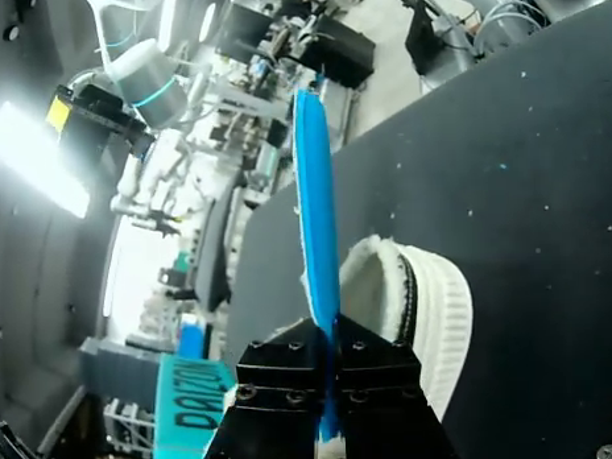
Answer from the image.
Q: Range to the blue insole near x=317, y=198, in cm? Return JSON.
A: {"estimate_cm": 10.1}
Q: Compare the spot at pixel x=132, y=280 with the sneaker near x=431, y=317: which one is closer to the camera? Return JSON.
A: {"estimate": "sneaker near x=431, y=317"}
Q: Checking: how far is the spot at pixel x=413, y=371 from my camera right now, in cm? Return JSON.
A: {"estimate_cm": 7.5}
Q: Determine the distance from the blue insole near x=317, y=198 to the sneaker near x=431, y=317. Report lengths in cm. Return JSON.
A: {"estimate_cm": 7.0}
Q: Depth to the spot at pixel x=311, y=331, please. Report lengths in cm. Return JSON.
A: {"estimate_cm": 9.8}
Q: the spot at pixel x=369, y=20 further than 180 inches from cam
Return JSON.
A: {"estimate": false}
